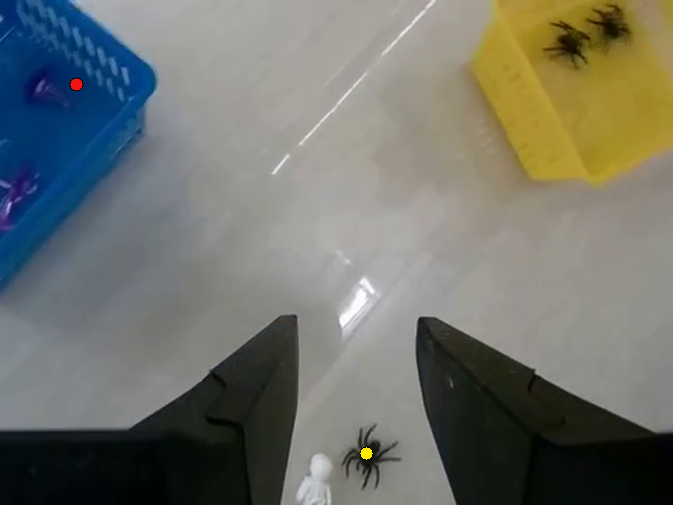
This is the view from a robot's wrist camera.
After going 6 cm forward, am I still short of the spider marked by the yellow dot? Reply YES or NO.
YES
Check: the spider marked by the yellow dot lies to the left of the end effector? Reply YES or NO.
NO
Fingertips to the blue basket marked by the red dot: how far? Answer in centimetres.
approx. 22.3 cm
